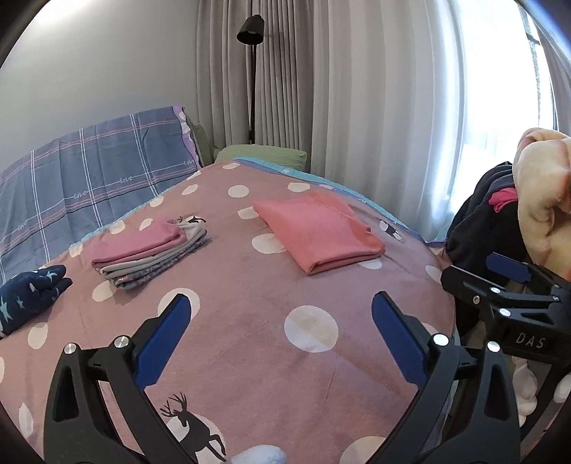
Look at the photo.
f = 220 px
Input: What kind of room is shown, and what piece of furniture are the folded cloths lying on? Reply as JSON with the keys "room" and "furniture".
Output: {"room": "bedroom", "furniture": "bed"}
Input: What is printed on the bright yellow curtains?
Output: The curtains are plain and pale grey-white, not yellow.
Input: Determine whether the spot at pixel (269, 401) or the mauve polka-dot bedspread located at (271, 285) is closer to the camera.
Output: the spot at pixel (269, 401)
Input: Range to the folded coral-pink cloth located at (317, 230)?
Output: 38.9 cm
Input: Could you estimate how far the spot at pixel (304, 202) is from the camera?
Output: 50.8 cm
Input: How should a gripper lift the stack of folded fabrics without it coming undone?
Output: Support it from underneath, keeping it level.
